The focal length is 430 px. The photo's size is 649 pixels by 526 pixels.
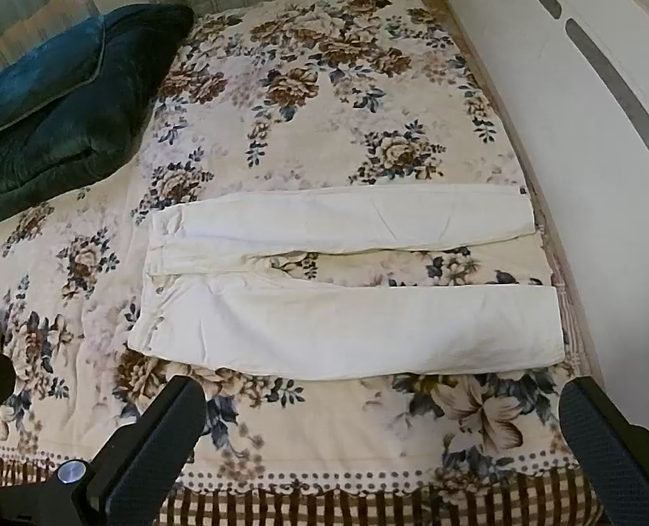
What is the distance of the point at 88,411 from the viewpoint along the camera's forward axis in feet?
2.50

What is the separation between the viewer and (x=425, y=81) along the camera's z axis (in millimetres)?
1032

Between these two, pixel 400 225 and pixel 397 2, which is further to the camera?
pixel 397 2

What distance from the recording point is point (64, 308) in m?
0.90

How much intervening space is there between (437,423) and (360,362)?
0.16m

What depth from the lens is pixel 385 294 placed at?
76.7 centimetres

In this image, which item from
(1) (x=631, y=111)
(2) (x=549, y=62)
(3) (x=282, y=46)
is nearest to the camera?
(1) (x=631, y=111)

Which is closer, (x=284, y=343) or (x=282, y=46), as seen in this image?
(x=284, y=343)

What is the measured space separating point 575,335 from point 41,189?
4.615ft

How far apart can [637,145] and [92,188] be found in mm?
1273

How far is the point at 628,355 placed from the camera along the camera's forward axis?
0.57m

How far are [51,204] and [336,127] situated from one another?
0.87 m

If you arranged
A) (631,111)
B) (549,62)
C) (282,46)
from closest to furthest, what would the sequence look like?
(631,111) → (549,62) → (282,46)

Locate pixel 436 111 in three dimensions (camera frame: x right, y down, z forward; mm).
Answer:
(264, -370, 976)

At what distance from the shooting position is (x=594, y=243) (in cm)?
66.3

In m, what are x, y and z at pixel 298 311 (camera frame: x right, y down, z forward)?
(-0.048, 0.087, 0.776)

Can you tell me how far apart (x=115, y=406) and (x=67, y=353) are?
19.8cm

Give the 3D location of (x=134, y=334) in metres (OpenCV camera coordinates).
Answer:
(-0.396, 0.146, 0.822)

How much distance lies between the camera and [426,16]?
3.886 feet

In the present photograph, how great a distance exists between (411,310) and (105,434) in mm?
649

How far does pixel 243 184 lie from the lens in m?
0.98

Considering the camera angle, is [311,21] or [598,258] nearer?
[598,258]

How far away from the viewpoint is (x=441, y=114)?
3.177 ft
